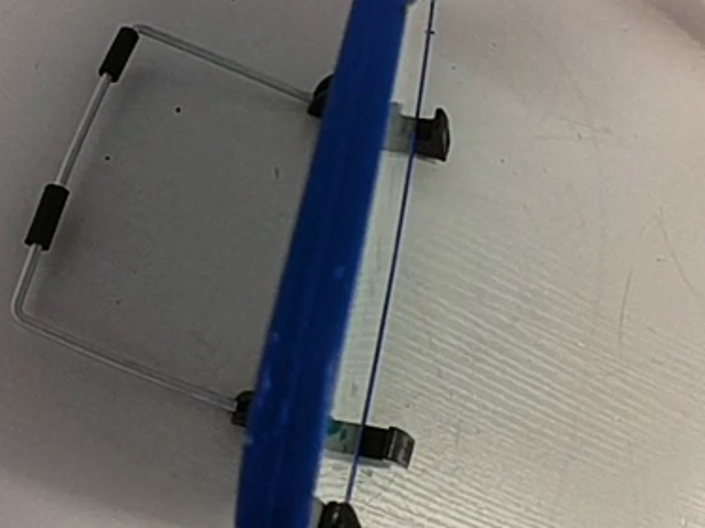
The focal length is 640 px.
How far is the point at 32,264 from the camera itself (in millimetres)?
243

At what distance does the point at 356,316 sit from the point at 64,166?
14.6 cm

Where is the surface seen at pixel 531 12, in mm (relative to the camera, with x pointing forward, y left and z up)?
(406, -126, 170)

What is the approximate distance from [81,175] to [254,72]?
4.08 inches

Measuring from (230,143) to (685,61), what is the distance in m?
0.38

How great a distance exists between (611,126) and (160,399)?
320 mm

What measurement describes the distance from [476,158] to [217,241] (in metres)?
0.15

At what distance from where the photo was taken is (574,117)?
381mm

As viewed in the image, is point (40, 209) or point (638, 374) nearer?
point (40, 209)

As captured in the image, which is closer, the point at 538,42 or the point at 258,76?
the point at 258,76

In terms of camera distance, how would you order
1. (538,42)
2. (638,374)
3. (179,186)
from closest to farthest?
(179,186) → (638,374) → (538,42)

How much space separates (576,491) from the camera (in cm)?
29.2

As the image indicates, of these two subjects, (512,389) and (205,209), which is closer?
(205,209)

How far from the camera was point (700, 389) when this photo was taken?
34.2cm

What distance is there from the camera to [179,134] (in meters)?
0.29

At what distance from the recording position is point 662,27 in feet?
1.52

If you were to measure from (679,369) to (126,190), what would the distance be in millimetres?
315

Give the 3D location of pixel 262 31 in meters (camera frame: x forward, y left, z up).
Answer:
(0.323, 0.047, 0.124)

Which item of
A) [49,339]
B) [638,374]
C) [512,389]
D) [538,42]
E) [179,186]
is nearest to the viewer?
[49,339]

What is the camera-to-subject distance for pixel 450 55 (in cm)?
36.2

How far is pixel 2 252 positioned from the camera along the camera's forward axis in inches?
9.46

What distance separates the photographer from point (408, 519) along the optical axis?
10.29 inches

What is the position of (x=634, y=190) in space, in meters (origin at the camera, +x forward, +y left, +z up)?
(0.378, -0.179, 0.043)
